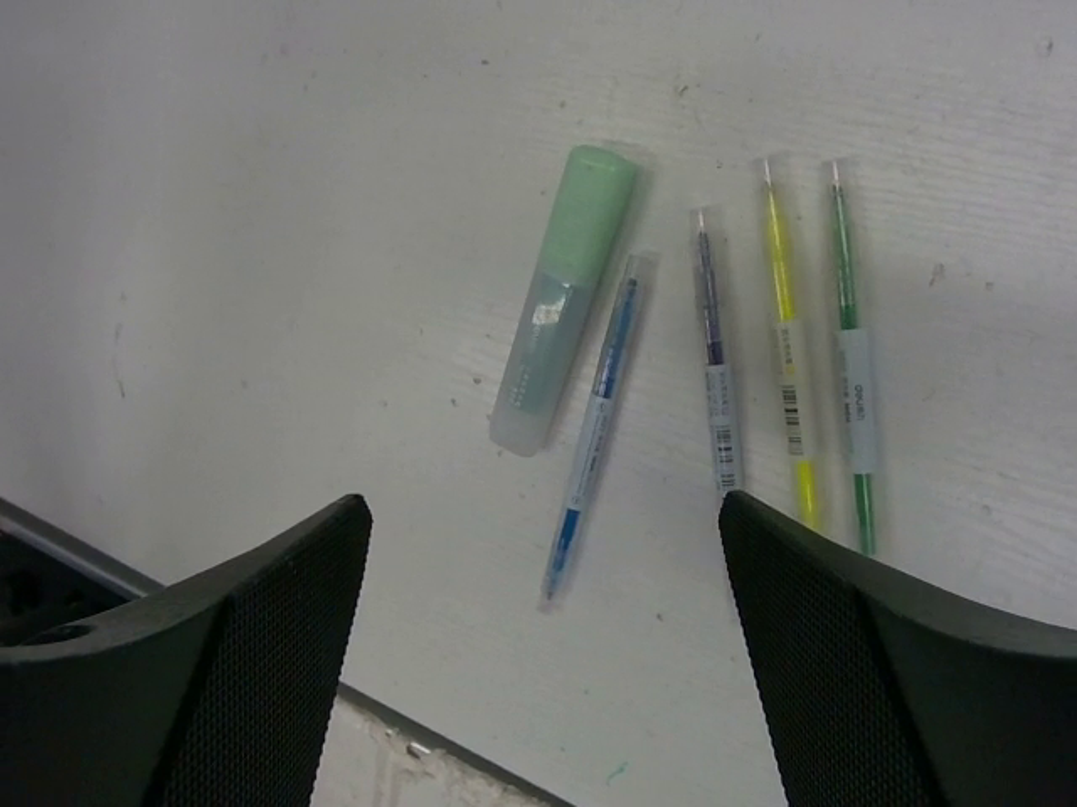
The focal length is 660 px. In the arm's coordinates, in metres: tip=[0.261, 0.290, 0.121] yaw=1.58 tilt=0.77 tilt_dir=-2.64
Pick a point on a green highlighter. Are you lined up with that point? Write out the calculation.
Green highlighter: pixel (564, 301)
Going straight down, the gripper lands at: (672, 404)
Gap right in the image: about -0.038 m
Gap up in the image: about 0.037 m
Image right, in the arm's axes = (cos(yaw), sin(yaw)) = (cos(1.58), sin(1.58)) = (-0.009, 1.000)
Image up, in the arm's axes = (-sin(yaw), cos(yaw)) = (-1.000, -0.009)
Move = gap right * image right + gap up * image up = -0.038 * (-0.009, 1.000) + 0.037 * (-1.000, -0.009) = (-0.037, -0.038) m
New position = tip + move = (0.261, 0.290) + (-0.037, -0.038) = (0.224, 0.252) m
Length of the move = sqrt((-0.037)^2 + (-0.038)^2) = 0.053 m
Lined up (within 0.02 m)? 0.053 >= 0.02, so no
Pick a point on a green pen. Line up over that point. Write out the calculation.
Green pen: pixel (850, 353)
Going straight down, the gripper lands at: (672, 404)
Gap right in the image: about 0.060 m
Gap up in the image: about 0.022 m
Image right, in the arm's axes = (cos(yaw), sin(yaw)) = (cos(1.58), sin(1.58)) = (-0.009, 1.000)
Image up, in the arm's axes = (-sin(yaw), cos(yaw)) = (-1.000, -0.009)
Move = gap right * image right + gap up * image up = 0.060 * (-0.009, 1.000) + 0.022 * (-1.000, -0.009) = (-0.023, 0.060) m
New position = tip + move = (0.261, 0.290) + (-0.023, 0.060) = (0.238, 0.350) m
Length of the move = sqrt((-0.023)^2 + 0.060^2) = 0.064 m
Lined up already (within 0.02 m)? 0.064 >= 0.02, so no
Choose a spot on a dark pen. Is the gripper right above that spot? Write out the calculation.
Dark pen: pixel (716, 345)
Going straight down, the gripper lands at: (672, 404)
Gap right in the image: about 0.016 m
Gap up in the image: about 0.023 m
Image right, in the arm's axes = (cos(yaw), sin(yaw)) = (cos(1.58), sin(1.58)) = (-0.009, 1.000)
Image up, in the arm's axes = (-sin(yaw), cos(yaw)) = (-1.000, -0.009)
Move = gap right * image right + gap up * image up = 0.016 * (-0.009, 1.000) + 0.023 * (-1.000, -0.009) = (-0.023, 0.016) m
New position = tip + move = (0.261, 0.290) + (-0.023, 0.016) = (0.238, 0.306) m
Length of the move = sqrt((-0.023)^2 + 0.016^2) = 0.028 m
Lined up (within 0.02 m)? 0.028 >= 0.02, so no
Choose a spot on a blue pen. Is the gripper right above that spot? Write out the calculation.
Blue pen: pixel (593, 422)
Going straight down, the gripper lands at: (672, 404)
Gap right in the image: about -0.029 m
Gap up in the image: about -0.009 m
Image right, in the arm's axes = (cos(yaw), sin(yaw)) = (cos(1.58), sin(1.58)) = (-0.009, 1.000)
Image up, in the arm's axes = (-sin(yaw), cos(yaw)) = (-1.000, -0.009)
Move = gap right * image right + gap up * image up = -0.029 * (-0.009, 1.000) + (-0.009) * (-1.000, -0.009) = (0.009, -0.029) m
New position = tip + move = (0.261, 0.290) + (0.009, -0.029) = (0.270, 0.261) m
Length of the move = sqrt(0.009^2 + (-0.029)^2) = 0.030 m
Lined up (within 0.02 m)? 0.030 >= 0.02, so no
